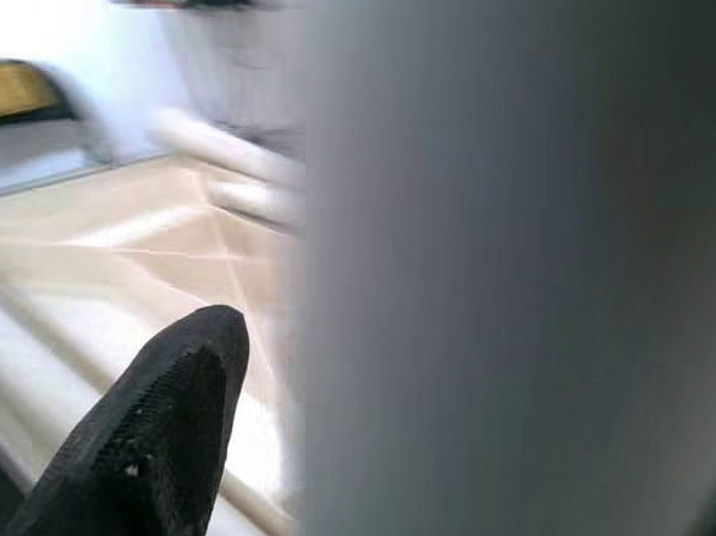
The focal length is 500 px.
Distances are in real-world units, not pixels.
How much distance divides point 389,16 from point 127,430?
0.068 meters

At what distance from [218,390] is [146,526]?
0.023 m

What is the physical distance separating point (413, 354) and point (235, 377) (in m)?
0.036

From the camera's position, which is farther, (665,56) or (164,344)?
(164,344)

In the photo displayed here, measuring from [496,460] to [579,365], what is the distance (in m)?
0.016

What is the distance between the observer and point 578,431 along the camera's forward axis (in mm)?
59

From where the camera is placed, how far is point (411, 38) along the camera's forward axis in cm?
7.0

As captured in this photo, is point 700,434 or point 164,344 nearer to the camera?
point 700,434

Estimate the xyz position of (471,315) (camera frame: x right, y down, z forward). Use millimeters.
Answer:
(14, 6, 63)

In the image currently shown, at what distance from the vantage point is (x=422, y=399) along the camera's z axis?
68 millimetres

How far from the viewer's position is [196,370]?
76mm

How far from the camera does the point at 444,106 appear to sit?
0.067 metres

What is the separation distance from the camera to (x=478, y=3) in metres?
0.062

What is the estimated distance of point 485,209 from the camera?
0.062 meters

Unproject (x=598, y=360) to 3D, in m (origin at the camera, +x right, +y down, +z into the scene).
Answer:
(0.028, 0.011, 0.057)

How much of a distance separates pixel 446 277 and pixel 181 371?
42 mm

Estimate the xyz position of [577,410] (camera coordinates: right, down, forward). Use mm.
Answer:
(26, 17, 59)

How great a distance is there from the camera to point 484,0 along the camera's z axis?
0.062 meters

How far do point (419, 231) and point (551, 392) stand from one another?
0.025m

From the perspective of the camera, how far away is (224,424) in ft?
0.262
